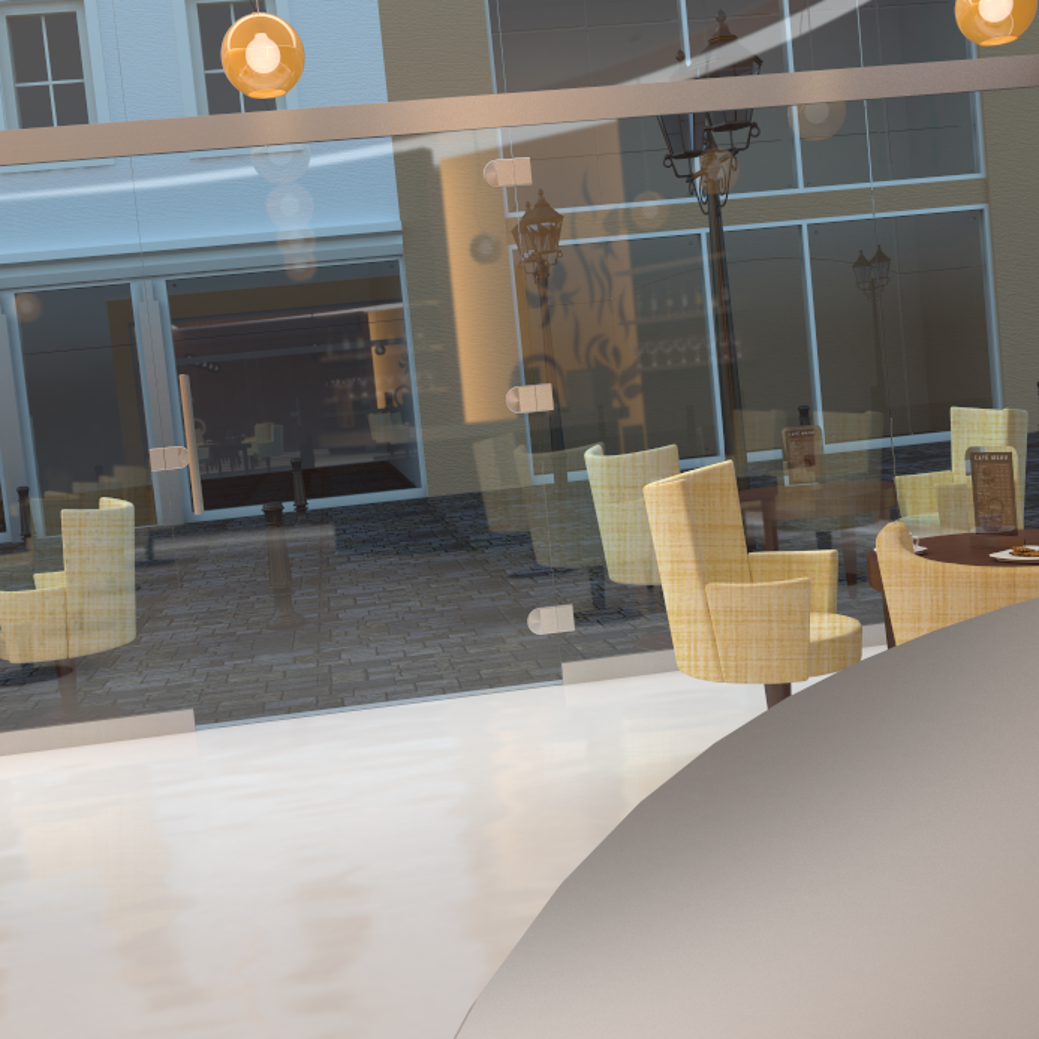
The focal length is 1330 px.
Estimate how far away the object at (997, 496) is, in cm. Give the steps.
Edge pixels: (992, 449), (996, 535)
True size ≈ 28.2 cm
Size in pixels = √((996 − 992)² + (535 − 449)²) = 86 px
Distance = focal length × true size / size in pixels = 1330 × 28.2 / 86 = 436.1 cm
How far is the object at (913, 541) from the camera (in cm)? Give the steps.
Edge pixels: (876, 541), (926, 545)
True size ≈ 16.7 cm
Size in pixels = √((926 − 876)² + (545 − 541)²) = 50 px
Distance = focal length × true size / size in pixels = 1330 × 16.7 / 50 = 444.2 cm
